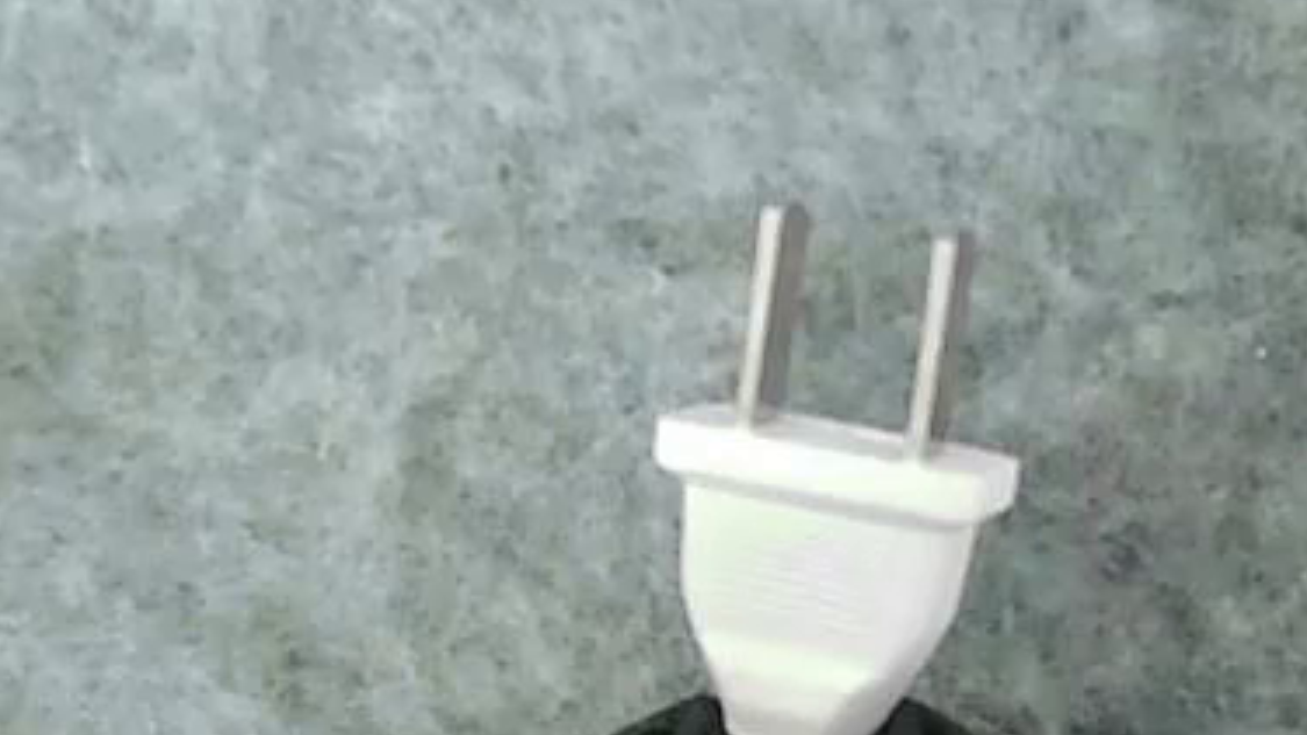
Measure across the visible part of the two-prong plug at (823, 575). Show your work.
Physical size ≈ 2.1 cm
Endpoints: (682, 518), (950, 627)
Size in pixels = √((950 - 682)² + (627 - 518)²) = 289 px
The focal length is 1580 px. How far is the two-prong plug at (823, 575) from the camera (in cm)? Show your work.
Distance = focal length · physical size / size in pixels = 1580 · 2.1 / 289 = 11.5 cm
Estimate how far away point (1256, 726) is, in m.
0.144
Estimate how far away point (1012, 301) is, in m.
0.139
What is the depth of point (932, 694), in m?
0.142
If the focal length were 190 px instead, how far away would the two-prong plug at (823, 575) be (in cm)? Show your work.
Distance = focal length · physical size / size in pixels = 190 · 2.1 / 289 = 1.4 cm
